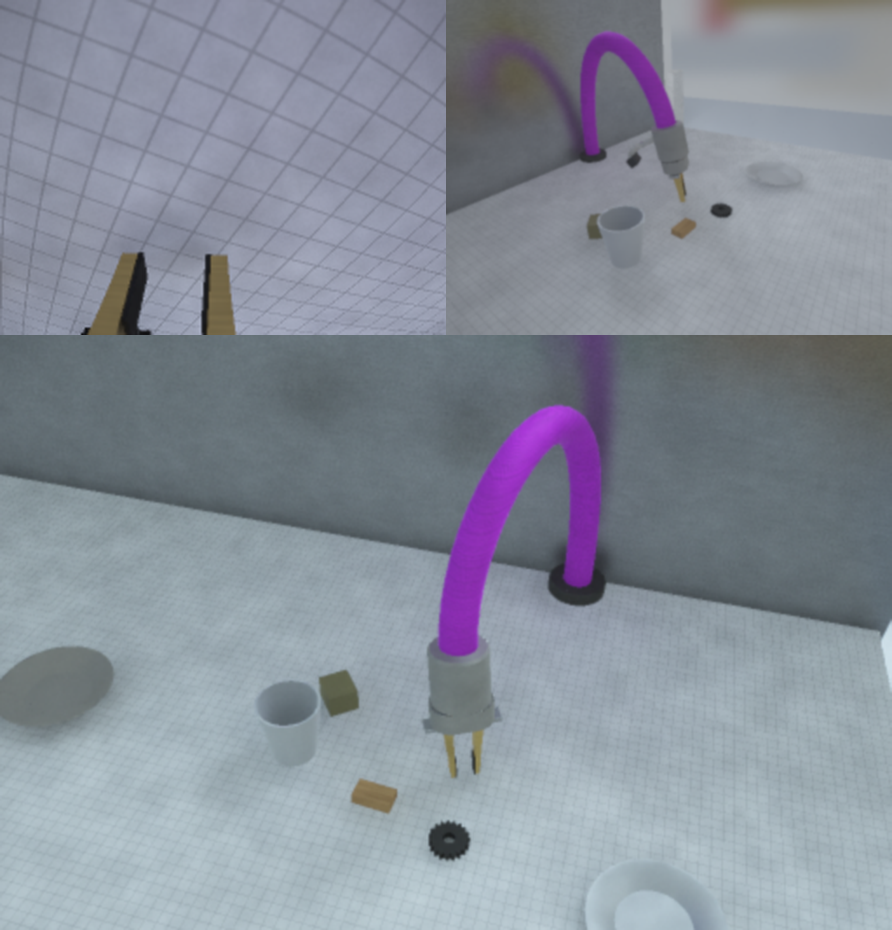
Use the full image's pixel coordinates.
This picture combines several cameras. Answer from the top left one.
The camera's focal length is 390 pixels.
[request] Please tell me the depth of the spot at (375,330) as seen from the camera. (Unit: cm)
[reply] 19.8 centimeters
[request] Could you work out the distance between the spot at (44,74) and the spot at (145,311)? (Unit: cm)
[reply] 12.1 centimeters
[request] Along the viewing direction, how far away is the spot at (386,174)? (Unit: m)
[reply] 0.120 meters
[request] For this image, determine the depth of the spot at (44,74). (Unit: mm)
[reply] 94 millimeters
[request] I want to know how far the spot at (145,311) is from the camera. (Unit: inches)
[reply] 6.7 inches
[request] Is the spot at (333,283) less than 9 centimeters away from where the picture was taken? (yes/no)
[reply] No
